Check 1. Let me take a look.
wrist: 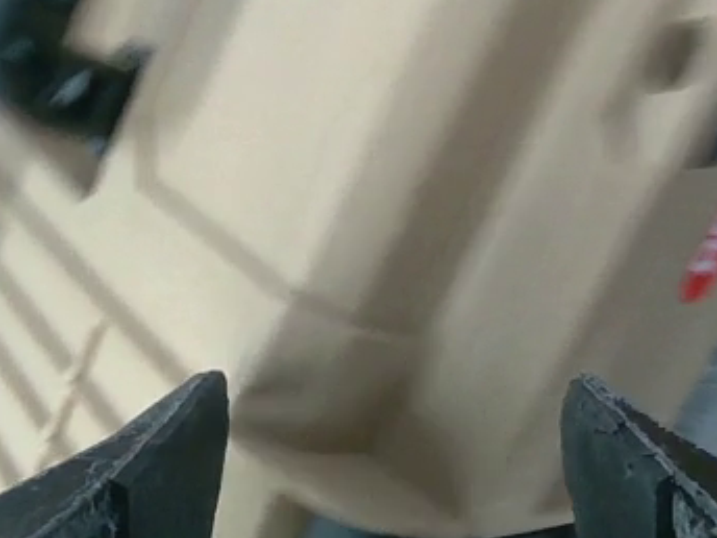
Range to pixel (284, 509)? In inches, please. The camera's distance to pixel (284, 509) comes out to 6.0 inches.
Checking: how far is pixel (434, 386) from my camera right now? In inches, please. Measured from the camera, pixel (434, 386) is 6.5 inches away.
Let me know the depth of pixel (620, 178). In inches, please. Seen from the camera, pixel (620, 178) lies at a depth of 5.9 inches.
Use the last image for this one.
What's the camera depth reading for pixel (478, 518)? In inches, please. Pixel (478, 518) has a depth from the camera of 6.2 inches.
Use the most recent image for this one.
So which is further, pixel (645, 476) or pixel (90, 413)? For pixel (645, 476) versus pixel (90, 413), the deeper object is pixel (90, 413).
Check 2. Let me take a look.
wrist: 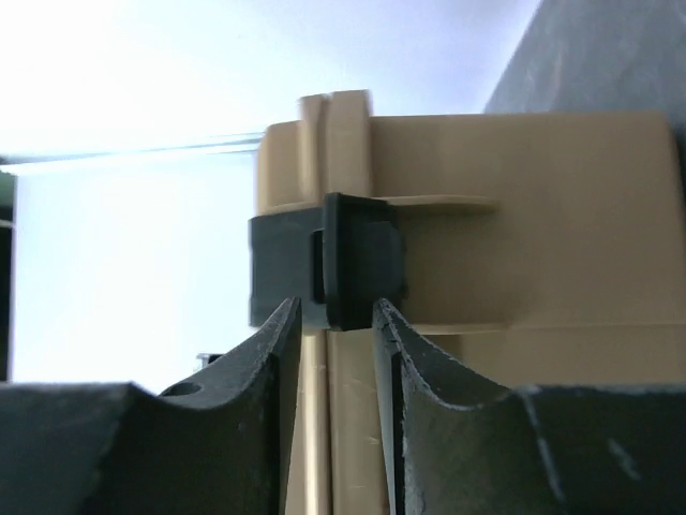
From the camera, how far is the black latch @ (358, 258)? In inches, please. The camera is separated from the black latch @ (358, 258) by 6.3 inches.
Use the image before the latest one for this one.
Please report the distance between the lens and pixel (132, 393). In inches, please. The camera is separated from pixel (132, 393) by 7.5 inches.
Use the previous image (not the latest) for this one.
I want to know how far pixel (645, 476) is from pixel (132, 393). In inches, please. The 3D distance between pixel (645, 476) and pixel (132, 393) comes to 5.0 inches.
